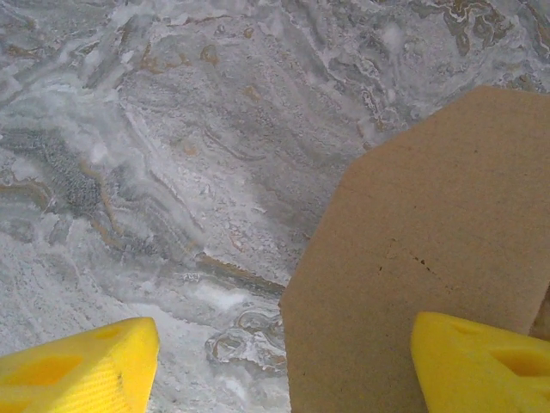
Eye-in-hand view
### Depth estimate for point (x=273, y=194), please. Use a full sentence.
The distance between the camera and point (x=273, y=194) comes out to 247 mm.

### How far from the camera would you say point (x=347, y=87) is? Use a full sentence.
The estimated depth of point (x=347, y=87) from the camera is 256 mm.

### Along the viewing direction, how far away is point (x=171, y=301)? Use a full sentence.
The camera is separated from point (x=171, y=301) by 239 mm.

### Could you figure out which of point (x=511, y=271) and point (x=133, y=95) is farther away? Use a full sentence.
Of point (x=511, y=271) and point (x=133, y=95), the more distant from the viewpoint is point (x=133, y=95).

